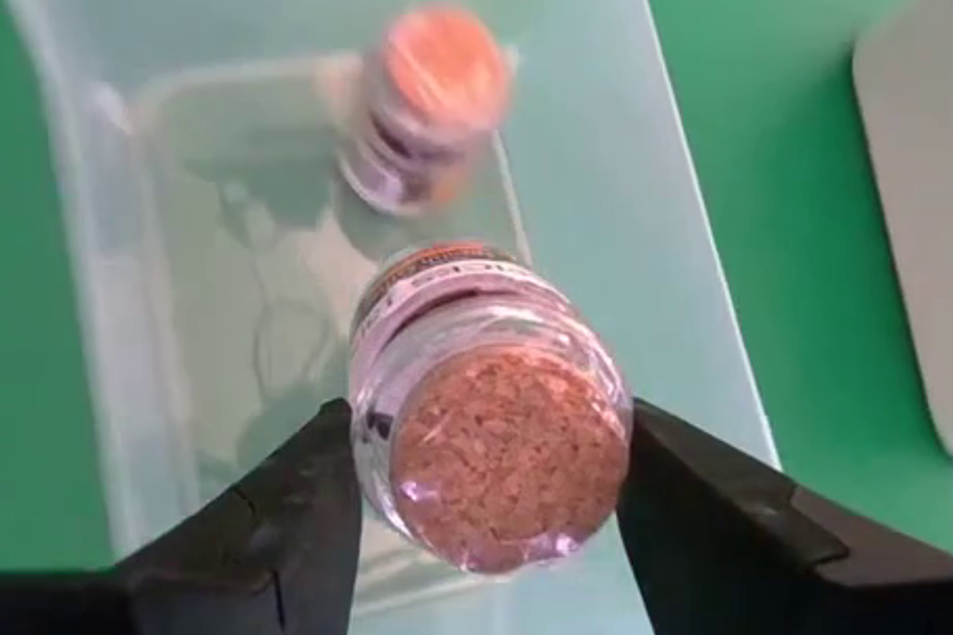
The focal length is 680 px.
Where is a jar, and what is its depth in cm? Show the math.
Position in the image: (492, 406)
Opposite edges: (354, 408), (630, 408)
Apparent size = 630 - 354 = 276 px
Physical size ~ 3.7 cm
Distance = focal length * physical size / apparent size = 680 * 3.7 / 276 = 9.1 cm
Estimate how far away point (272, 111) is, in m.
0.221
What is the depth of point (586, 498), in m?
0.088
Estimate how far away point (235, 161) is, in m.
0.216
